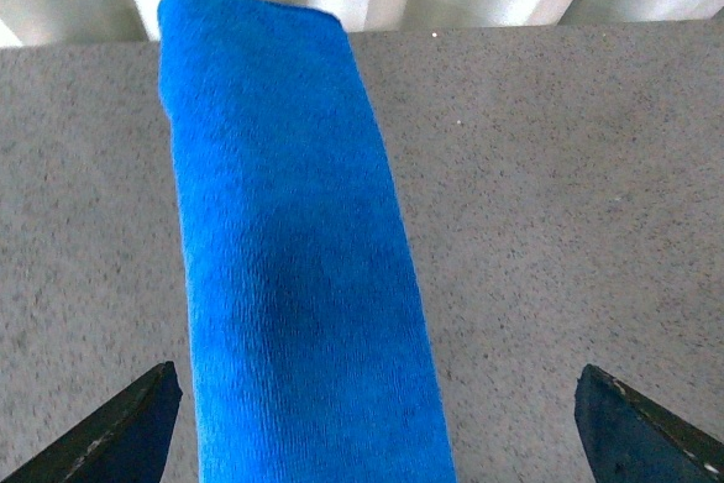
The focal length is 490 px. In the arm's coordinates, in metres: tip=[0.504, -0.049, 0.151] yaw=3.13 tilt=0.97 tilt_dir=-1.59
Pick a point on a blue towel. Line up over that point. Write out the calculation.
Blue towel: pixel (293, 287)
Where the gripper would land: (343, 445)
Error right in the image ≈ -0.022 m
Error up in the image ≈ 0.058 m
Image right, in the arm's axes = (cos(yaw), sin(yaw)) = (cos(3.13), sin(3.13)) = (-1.000, 0.012)
Image up, in the arm's axes = (-sin(yaw), cos(yaw)) = (-0.012, -1.000)
Move = error right * image right + error up * image up = -0.022 * (-1.000, 0.012) + 0.058 * (-0.012, -1.000) = (0.021, -0.058) m
Target = tip + move = (0.504, -0.049) + (0.021, -0.058) = (0.525, -0.107) m
Distance to move = sqrt(0.021^2 + (-0.058)^2) = 0.062 m
Lined up before moving (within 0.02 m)? 0.062 >= 0.02, so no
